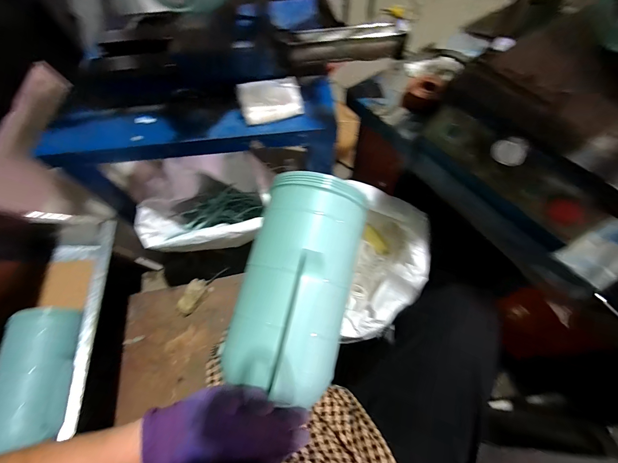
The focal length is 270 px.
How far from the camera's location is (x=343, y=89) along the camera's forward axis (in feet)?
2.515

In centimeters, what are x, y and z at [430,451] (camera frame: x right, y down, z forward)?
(17.3, 31.4, 38.7)

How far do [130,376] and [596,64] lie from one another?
4.494 feet

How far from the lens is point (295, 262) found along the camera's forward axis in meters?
0.368

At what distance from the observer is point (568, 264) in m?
0.506

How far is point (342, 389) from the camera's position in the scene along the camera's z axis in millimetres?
470

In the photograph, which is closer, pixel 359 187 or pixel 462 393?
pixel 462 393

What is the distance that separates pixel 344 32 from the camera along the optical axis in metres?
0.606

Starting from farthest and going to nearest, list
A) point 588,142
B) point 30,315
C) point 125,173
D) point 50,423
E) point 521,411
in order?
point 125,173, point 521,411, point 30,315, point 50,423, point 588,142

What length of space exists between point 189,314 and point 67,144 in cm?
58.9

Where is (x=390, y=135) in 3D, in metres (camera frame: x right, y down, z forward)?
(0.215, -0.251, 0.712)

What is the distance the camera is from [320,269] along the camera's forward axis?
36.9 centimetres

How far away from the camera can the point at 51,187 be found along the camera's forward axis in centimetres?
80.9

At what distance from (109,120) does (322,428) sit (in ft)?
2.408

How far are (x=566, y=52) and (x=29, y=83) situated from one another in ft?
4.591

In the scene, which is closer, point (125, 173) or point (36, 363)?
point (36, 363)

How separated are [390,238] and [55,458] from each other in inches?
26.77

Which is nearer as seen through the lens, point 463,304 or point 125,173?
point 463,304

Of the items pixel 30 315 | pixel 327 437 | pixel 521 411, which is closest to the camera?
pixel 327 437

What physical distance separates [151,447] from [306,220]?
0.311 meters

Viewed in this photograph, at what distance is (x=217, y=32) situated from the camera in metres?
0.550

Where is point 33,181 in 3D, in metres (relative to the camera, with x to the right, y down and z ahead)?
(-0.769, -0.141, 0.758)

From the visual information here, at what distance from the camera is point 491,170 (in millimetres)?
539
